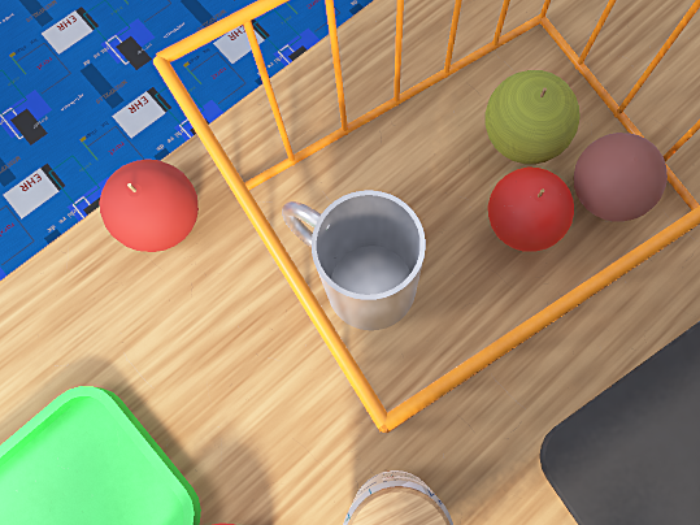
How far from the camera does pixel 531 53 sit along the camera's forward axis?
1.788ft

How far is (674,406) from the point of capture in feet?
1.494

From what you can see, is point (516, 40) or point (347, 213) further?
point (516, 40)

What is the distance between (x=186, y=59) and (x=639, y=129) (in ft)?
3.727

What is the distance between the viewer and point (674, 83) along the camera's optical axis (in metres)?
0.531

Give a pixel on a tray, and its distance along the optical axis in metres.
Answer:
(70, 497), 0.469 metres

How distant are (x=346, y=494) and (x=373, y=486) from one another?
11.8cm

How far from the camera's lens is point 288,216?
0.432 metres

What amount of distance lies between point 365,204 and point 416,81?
18.0cm

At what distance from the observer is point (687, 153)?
51.5 centimetres

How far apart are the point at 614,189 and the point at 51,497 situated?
17.68 inches

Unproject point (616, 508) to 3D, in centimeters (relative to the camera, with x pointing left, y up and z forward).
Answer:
(-18.3, -16.9, 44.0)

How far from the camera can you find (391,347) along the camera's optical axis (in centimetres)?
48.7

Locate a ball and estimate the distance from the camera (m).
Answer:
(620, 177), 0.446 m

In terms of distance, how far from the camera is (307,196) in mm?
521

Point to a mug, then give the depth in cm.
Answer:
(364, 255), 50.2 cm

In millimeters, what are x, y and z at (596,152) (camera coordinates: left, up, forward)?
(-179, 80, 460)

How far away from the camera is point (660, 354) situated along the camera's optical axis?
46.6 cm
